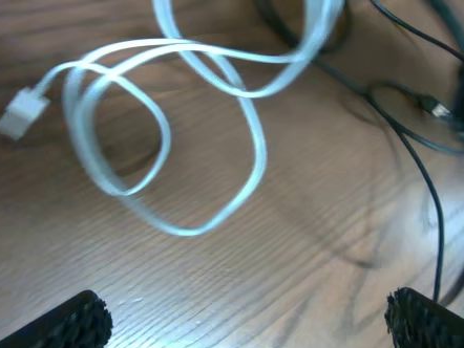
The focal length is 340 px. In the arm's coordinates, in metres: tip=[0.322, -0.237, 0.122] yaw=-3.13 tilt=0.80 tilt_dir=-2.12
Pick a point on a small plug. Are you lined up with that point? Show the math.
Small plug: pixel (25, 109)
Going straight down, the gripper lands at: (143, 279)
Error right in the image ~ -0.072 m
Error up in the image ~ 0.093 m
Image right, in the arm's axes = (cos(yaw), sin(yaw)) = (cos(-3.13), sin(-3.13)) = (-1.000, -0.012)
Image up, in the arm's axes = (-sin(yaw), cos(yaw)) = (0.012, -1.000)
Move = error right * image right + error up * image up = -0.072 * (-1.000, -0.012) + 0.093 * (0.012, -1.000) = (0.073, -0.092) m
Target = tip + move = (0.322, -0.237) + (0.073, -0.092) = (0.395, -0.329) m
Length of the move = sqrt(0.073**2 + (-0.092)**2) = 0.117 m
Lined up (within 0.02 m)? 0.117 >= 0.02, so no
